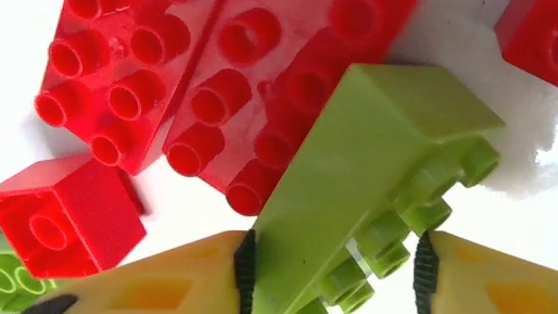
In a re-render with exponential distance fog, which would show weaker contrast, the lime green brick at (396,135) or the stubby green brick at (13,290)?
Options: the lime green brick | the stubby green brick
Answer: the stubby green brick
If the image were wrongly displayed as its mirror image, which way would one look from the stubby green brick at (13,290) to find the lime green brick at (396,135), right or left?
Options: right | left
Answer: left
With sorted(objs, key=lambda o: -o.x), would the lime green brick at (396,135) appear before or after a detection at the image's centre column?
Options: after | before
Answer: before
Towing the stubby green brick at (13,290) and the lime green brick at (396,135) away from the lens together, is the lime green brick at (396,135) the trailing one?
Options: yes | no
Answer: yes
